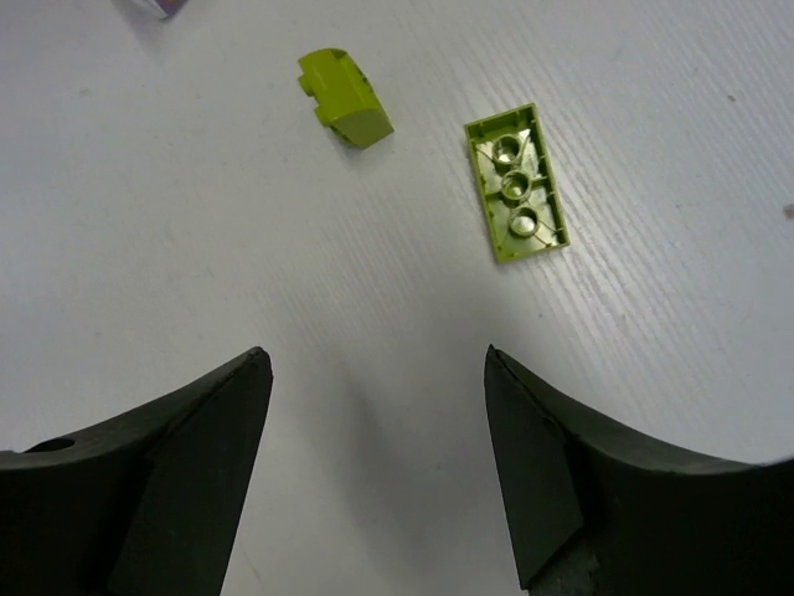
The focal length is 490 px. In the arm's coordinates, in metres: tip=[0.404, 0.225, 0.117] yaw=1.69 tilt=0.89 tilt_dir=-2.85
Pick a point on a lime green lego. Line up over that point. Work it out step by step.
Lime green lego: at (351, 111)
Spot straight below the gripper: (424, 334)
Offset right in the image: about -0.026 m
Offset up in the image: about 0.098 m
Image right, in the arm's axes = (cos(yaw), sin(yaw)) = (cos(1.69), sin(1.69)) = (-0.119, 0.993)
Image up, in the arm's axes = (-sin(yaw), cos(yaw)) = (-0.993, -0.119)
Move = offset right * image right + offset up * image up = -0.026 * (-0.119, 0.993) + 0.098 * (-0.993, -0.119) = (-0.094, -0.037) m
New position = tip + move = (0.404, 0.225) + (-0.094, -0.037) = (0.310, 0.188) m
Length of the move = sqrt((-0.094)^2 + (-0.037)^2) = 0.101 m
Lined up before the move (within 0.02 m)? 0.101 >= 0.02, so no
